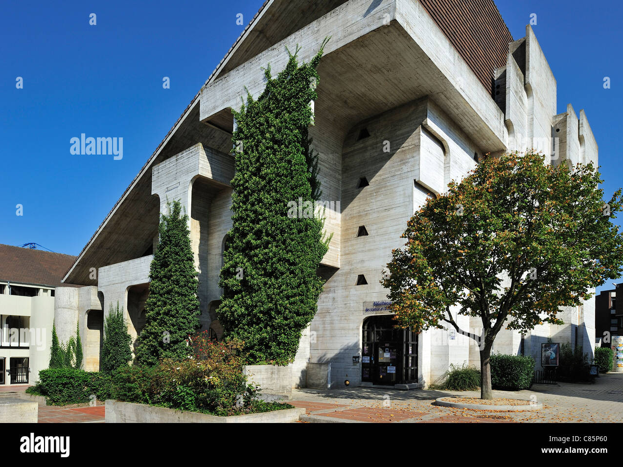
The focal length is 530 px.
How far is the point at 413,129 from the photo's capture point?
79.1 ft

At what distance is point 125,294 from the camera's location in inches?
1118

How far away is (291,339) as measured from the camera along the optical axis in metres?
19.8

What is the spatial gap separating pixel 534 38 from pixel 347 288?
2034 centimetres

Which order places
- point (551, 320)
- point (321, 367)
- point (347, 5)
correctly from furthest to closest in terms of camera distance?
point (321, 367)
point (347, 5)
point (551, 320)

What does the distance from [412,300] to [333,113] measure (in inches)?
458

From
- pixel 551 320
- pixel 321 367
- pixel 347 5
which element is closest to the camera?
pixel 551 320

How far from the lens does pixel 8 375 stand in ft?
125

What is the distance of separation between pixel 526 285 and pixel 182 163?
17.0 metres

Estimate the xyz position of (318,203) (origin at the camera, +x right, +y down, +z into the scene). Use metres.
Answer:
(0.35, -1.43, 24.95)

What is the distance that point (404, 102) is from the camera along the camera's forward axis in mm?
24405

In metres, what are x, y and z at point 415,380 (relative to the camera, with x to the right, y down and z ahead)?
(4.62, 6.57, 23.59)

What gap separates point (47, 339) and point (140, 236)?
27.3ft

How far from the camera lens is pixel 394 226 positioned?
24047mm

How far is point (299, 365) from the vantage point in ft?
80.6

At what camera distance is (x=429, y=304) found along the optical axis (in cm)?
1708

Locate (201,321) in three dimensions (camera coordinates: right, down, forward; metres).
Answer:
(-5.27, 4.24, 25.49)

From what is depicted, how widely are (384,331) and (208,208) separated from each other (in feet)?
36.3

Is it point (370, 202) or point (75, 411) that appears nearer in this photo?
point (75, 411)

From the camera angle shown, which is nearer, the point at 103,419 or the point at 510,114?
the point at 103,419

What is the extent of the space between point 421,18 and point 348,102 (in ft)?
17.6

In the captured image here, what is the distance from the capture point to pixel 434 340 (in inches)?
926
